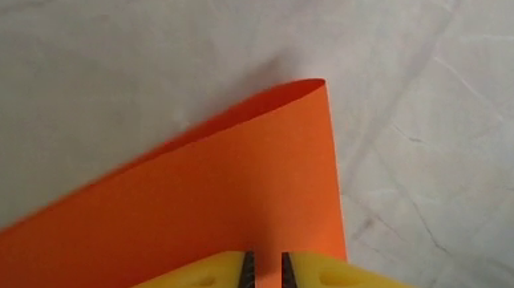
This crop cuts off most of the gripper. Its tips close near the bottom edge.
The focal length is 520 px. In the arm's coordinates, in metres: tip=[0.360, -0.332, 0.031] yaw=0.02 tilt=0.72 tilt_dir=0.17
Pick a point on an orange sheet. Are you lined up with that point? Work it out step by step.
Orange sheet: at (246, 181)
Spot straight below the gripper: (253, 266)
Offset right in the picture ~ -0.001 m
Offset up in the picture ~ 0.018 m
Picture right, in the arm's axes = (cos(yaw), sin(yaw)) = (cos(0.02), sin(0.02)) = (1.000, 0.020)
Picture up, in the arm's axes = (-sin(yaw), cos(yaw)) = (-0.020, 1.000)
Move = offset right * picture right + offset up * picture up = -0.001 * (1.000, 0.020) + 0.018 * (-0.020, 1.000) = (-0.001, 0.018) m
Target = tip + move = (0.360, -0.332) + (-0.001, 0.018) = (0.359, -0.314) m
Distance to move = sqrt((-0.001)**2 + 0.018**2) = 0.018 m
Lined up (within 0.02 m)? 0.018 < 0.02, so yes
